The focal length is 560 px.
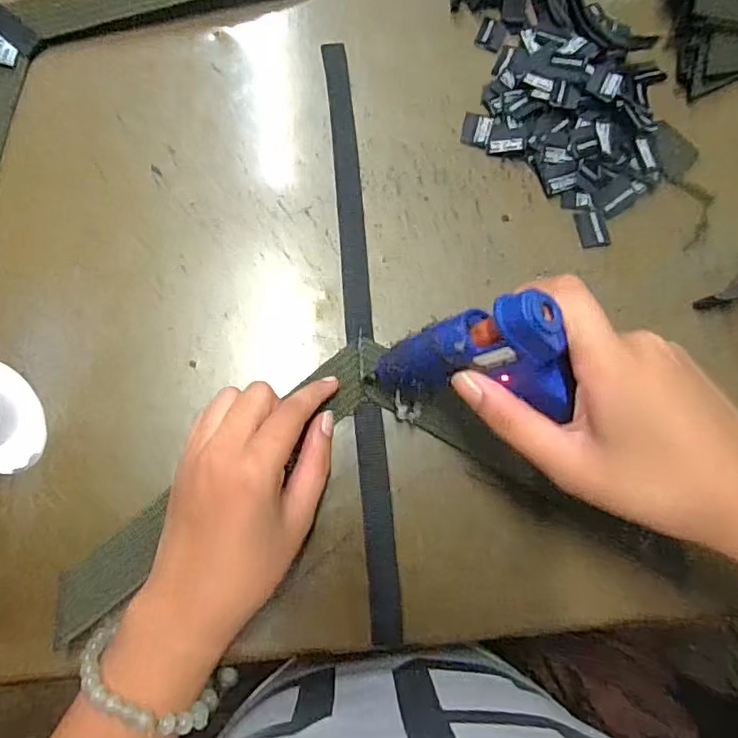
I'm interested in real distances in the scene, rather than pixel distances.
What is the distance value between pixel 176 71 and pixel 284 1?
0.318ft

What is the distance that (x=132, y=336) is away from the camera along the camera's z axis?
323mm

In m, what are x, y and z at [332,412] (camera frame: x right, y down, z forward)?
(-0.023, 0.023, 0.326)

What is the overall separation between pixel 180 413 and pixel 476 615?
19.8 cm

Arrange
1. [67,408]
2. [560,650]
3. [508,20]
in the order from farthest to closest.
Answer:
[560,650] → [508,20] → [67,408]

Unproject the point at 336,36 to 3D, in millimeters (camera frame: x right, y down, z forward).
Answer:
(-23, -236, 370)

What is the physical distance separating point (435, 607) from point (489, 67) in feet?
1.145

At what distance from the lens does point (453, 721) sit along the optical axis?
272mm

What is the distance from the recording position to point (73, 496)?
0.306m

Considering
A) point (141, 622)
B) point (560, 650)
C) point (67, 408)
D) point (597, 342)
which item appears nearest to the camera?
point (597, 342)

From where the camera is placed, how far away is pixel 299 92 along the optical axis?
361mm

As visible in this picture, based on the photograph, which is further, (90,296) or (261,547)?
(90,296)

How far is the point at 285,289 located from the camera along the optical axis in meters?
0.339

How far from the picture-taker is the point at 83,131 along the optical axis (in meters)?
0.337

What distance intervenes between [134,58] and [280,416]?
0.270 meters

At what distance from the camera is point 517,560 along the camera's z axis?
33.3 cm

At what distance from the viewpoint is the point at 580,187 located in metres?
0.368

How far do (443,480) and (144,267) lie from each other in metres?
0.220

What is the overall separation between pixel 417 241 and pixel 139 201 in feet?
0.594

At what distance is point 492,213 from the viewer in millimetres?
363

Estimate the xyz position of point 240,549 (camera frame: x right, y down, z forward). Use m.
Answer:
(-0.060, 0.081, 0.262)

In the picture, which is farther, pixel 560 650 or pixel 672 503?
pixel 560 650

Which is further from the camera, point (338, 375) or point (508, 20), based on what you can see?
point (508, 20)
